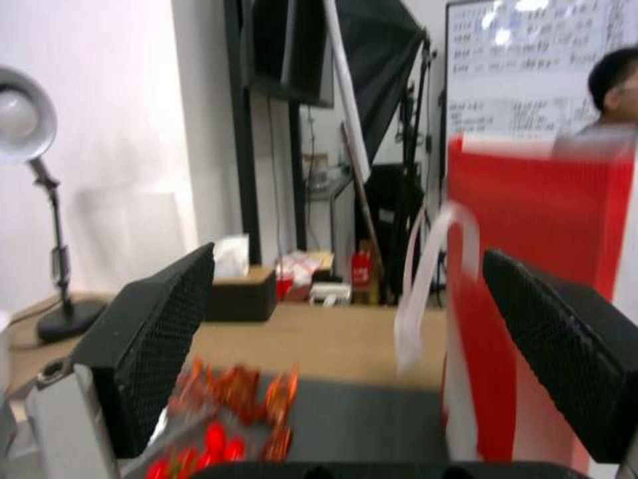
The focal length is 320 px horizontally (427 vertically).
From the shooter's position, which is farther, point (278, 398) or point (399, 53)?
point (399, 53)

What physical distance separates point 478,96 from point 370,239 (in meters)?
1.099

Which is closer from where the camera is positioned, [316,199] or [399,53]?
[399,53]

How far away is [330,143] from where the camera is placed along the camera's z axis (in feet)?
8.818

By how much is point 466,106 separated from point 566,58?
0.635 metres

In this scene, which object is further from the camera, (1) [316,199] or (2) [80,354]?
(1) [316,199]

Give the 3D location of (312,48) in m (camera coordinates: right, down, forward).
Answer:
(-0.027, -0.522, 1.158)

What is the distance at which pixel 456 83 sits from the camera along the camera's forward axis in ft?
7.397

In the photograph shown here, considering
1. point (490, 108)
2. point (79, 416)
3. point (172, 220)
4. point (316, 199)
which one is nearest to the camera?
point (79, 416)

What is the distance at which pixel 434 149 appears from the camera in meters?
2.464

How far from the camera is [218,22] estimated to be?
0.887 meters

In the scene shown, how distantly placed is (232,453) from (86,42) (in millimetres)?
824

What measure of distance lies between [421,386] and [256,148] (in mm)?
760

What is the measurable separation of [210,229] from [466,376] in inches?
30.17

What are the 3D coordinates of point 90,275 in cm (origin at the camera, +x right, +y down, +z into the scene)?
(-65.5, 6.9, 91.5)

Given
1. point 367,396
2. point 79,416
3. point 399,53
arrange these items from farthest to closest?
point 399,53 > point 367,396 > point 79,416

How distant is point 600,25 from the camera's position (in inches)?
79.74

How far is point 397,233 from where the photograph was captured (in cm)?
214.9

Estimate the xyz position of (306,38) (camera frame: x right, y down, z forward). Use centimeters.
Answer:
(-4.6, -52.1, 109.7)

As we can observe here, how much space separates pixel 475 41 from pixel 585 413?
8.422 feet

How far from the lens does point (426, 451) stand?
0.424 metres

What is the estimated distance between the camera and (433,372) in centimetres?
56.2

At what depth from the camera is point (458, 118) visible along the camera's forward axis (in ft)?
7.501
